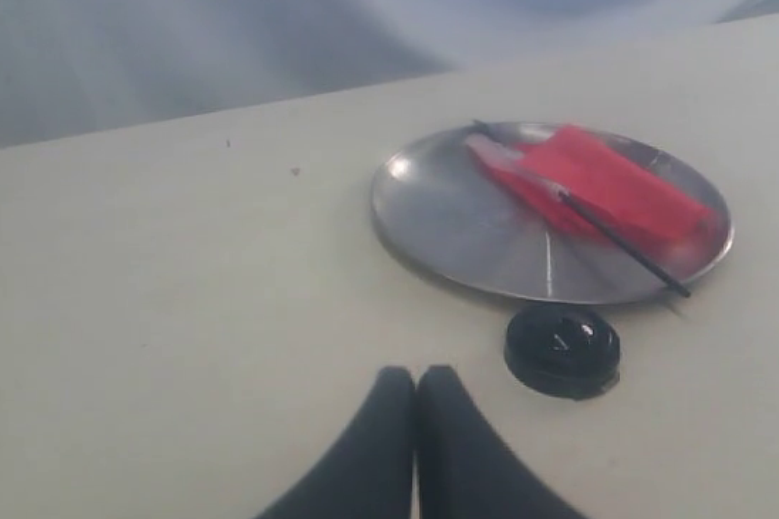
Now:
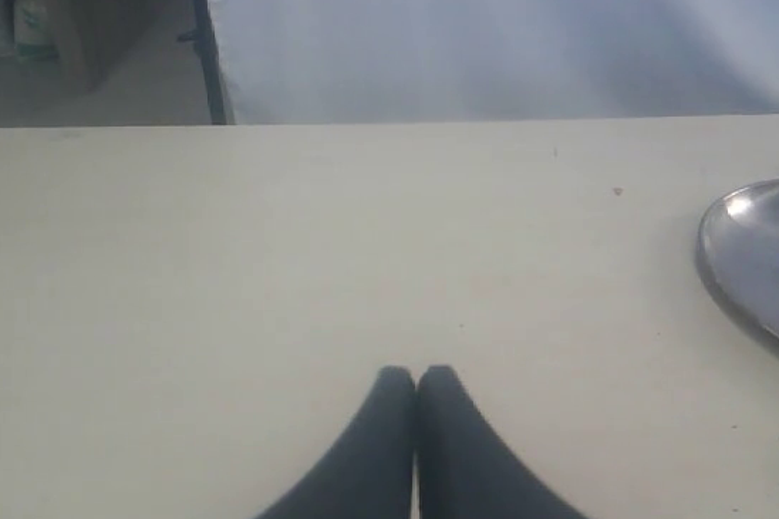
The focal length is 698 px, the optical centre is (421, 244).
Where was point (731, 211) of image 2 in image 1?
[394, 172]
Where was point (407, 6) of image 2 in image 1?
[40, 11]
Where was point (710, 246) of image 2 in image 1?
[381, 208]
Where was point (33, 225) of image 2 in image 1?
out of view
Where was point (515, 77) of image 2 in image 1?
[187, 73]
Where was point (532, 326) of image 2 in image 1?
[223, 325]
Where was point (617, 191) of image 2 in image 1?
[295, 171]
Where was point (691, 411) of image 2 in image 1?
[381, 363]
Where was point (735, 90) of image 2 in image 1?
[402, 58]
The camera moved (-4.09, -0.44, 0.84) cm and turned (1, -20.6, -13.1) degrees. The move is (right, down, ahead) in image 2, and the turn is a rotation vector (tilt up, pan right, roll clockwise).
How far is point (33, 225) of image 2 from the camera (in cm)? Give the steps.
In image 1: out of view, so can't triangulate
Depth by eye ≈ 52.0 cm
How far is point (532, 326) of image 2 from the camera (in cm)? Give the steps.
In image 1: (223, 325)
Lens distortion: small
Without the rotation = (223, 325) rotated by (-1, 20.6, 13.1) degrees = (463, 317)
Shift in x = 463 − 532 = -69 px
Pixels from centre = 463 − 421 = 42 px
Depth = (focal length × move right − pixels from centre × move ahead) ÷ shift = (698 × (-4.09) − 42 × 0.84) ÷ (-69) = (-2854.82 − 35.28) ÷ (-69) = -2890.1 ÷ (-69) = 41.9 cm
